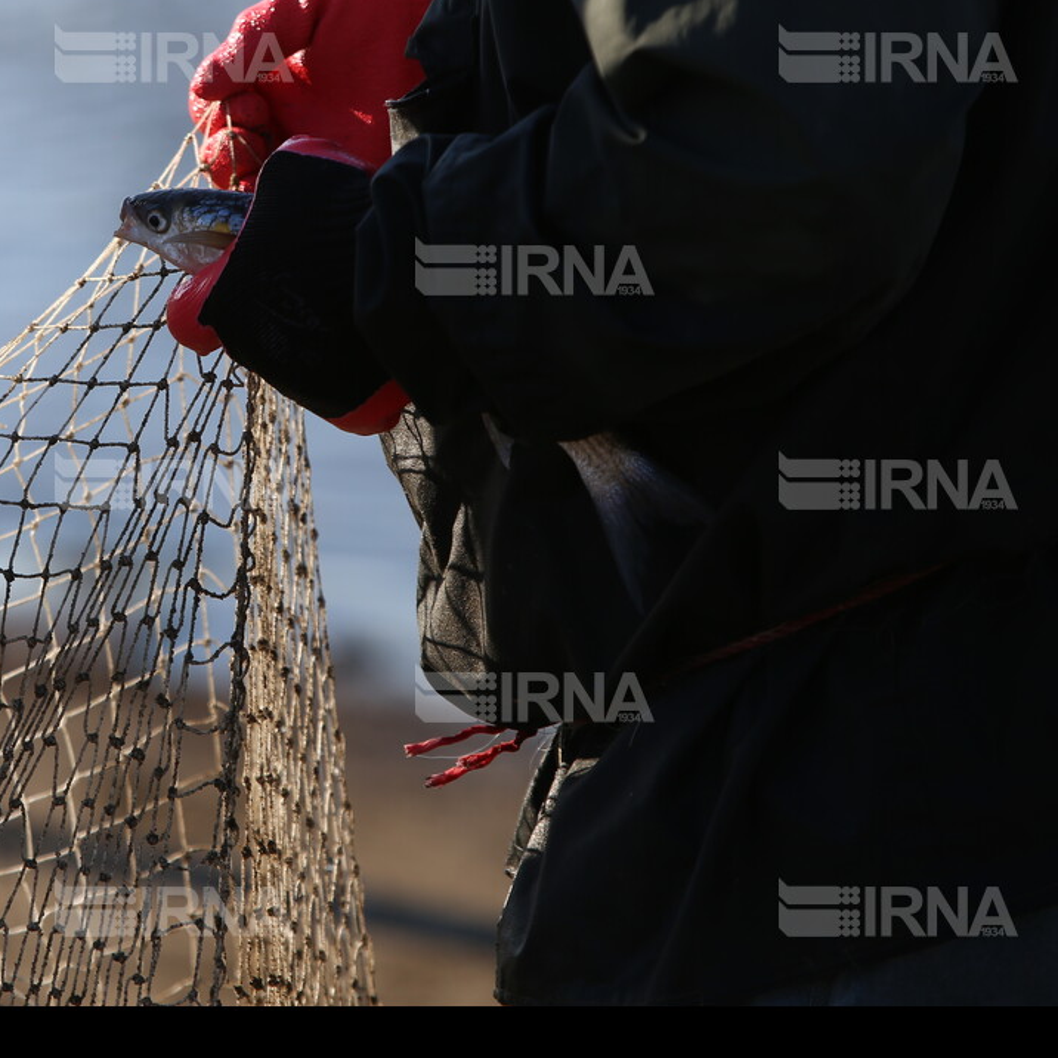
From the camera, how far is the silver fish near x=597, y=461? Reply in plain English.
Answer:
It's about 37.5 inches away.
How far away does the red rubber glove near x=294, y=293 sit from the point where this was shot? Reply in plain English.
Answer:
Its depth is about 38.7 inches.
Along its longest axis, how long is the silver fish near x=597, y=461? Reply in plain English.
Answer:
Roughly 9.3 inches.
